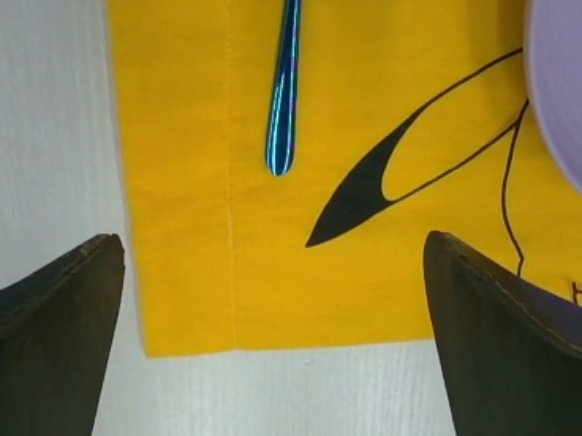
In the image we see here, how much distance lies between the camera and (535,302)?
0.101 m

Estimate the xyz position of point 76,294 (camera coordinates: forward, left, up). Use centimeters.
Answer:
(11.5, 4.0, -1.4)

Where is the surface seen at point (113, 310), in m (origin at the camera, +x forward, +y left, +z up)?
(0.140, 0.040, -0.021)

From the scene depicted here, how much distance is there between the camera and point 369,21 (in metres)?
0.225

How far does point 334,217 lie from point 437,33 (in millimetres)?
85

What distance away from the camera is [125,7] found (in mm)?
209

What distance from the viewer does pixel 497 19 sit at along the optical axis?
23.3cm

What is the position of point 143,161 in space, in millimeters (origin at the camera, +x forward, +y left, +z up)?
(239, 58, 22)

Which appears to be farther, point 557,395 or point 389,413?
point 389,413

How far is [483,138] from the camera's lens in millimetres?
256

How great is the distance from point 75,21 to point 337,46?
3.76 inches

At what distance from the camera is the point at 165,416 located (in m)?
0.305

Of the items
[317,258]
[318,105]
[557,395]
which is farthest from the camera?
[317,258]

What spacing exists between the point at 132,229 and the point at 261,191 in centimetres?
5.5

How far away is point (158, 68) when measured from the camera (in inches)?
8.74

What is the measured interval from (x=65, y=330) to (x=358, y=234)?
175 millimetres

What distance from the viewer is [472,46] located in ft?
0.776

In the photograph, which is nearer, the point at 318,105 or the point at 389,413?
the point at 318,105

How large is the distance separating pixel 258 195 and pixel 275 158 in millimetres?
17

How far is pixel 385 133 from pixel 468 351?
0.144 meters

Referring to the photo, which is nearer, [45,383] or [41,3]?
[45,383]

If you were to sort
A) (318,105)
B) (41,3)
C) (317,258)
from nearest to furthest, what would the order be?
(41,3) < (318,105) < (317,258)

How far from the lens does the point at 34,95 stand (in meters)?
0.220
